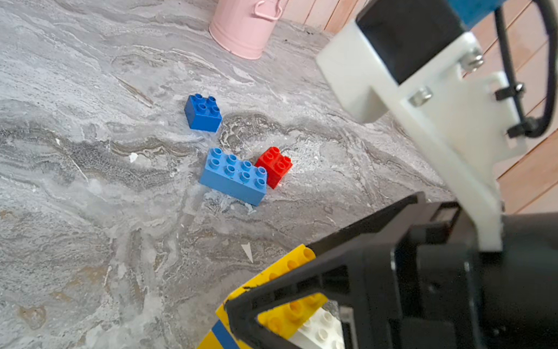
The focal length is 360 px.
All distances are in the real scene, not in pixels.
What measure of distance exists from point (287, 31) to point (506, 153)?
0.63m

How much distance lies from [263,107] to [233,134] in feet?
0.28

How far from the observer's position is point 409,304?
10.9cm

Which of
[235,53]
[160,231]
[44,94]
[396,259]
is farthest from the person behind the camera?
[235,53]

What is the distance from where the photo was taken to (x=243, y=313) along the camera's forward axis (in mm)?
154

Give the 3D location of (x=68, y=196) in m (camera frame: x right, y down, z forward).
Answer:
(-0.159, 0.016, 0.261)

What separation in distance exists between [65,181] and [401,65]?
25.5 cm

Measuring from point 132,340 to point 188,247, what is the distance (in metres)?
0.08

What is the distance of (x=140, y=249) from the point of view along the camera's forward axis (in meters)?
0.26

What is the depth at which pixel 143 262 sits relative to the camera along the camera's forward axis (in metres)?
0.26

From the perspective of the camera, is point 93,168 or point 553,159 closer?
point 93,168

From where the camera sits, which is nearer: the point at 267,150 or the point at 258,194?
the point at 258,194

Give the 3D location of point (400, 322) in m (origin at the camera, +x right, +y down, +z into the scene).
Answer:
(0.034, 0.040, 0.106)

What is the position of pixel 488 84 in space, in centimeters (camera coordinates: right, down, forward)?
(6.2, -2.5, 11.7)

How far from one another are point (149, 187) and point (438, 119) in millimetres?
246

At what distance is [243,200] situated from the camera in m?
0.35

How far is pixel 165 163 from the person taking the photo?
333 millimetres

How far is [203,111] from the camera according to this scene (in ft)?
1.23

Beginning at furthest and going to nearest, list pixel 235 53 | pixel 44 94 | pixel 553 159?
pixel 553 159, pixel 235 53, pixel 44 94

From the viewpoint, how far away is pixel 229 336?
0.19 m

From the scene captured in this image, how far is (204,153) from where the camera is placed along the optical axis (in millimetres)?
368

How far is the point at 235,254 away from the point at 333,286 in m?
0.18
